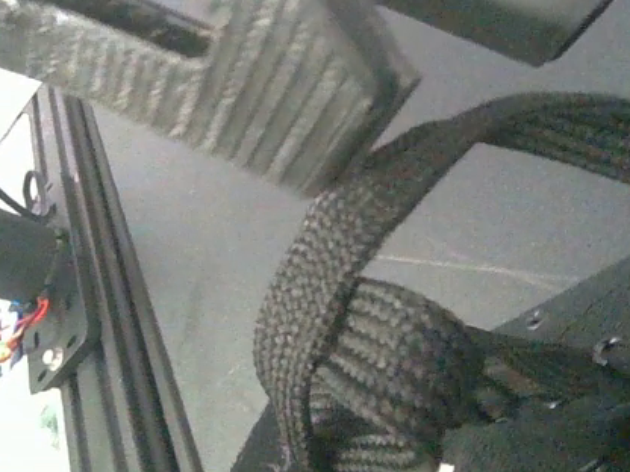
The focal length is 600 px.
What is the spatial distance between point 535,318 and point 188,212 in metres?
0.251

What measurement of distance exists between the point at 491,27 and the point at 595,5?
16 mm

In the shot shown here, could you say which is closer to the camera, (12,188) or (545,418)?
(545,418)

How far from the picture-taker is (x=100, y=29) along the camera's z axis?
5.8 centimetres

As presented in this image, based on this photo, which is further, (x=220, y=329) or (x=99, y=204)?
(x=99, y=204)

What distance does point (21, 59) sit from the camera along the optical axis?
0.065 m

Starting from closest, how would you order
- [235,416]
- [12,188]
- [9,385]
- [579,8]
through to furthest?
[579,8] < [235,416] < [9,385] < [12,188]

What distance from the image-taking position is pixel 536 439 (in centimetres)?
14.2

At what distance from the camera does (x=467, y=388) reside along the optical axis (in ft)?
0.221

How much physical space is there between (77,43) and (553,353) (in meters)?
0.124

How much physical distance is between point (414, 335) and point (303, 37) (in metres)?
0.034

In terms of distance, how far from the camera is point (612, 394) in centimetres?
13.7

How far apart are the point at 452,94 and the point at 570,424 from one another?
170 mm

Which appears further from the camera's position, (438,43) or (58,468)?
(58,468)

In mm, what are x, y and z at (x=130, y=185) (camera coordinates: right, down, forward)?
(-138, -38, 439)

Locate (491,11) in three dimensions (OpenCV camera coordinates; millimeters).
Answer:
(29, -36, 95)

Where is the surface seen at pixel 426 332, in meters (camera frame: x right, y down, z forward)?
(0.012, 0.010, 0.066)

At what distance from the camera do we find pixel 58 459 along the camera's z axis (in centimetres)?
36.3

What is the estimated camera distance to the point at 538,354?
139mm

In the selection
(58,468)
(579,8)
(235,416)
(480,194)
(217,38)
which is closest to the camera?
(217,38)

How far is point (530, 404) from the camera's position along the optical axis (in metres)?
0.145

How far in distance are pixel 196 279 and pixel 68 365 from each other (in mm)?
116

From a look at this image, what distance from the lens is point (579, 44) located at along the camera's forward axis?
0.236m
